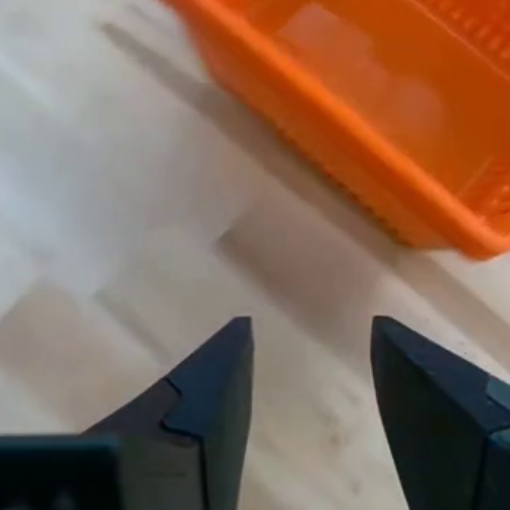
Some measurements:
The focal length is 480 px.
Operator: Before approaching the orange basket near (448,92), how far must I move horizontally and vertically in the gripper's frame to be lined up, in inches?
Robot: 2.9 inches to the right and 1.9 inches up
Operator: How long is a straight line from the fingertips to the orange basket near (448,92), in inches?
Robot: 6.7 inches
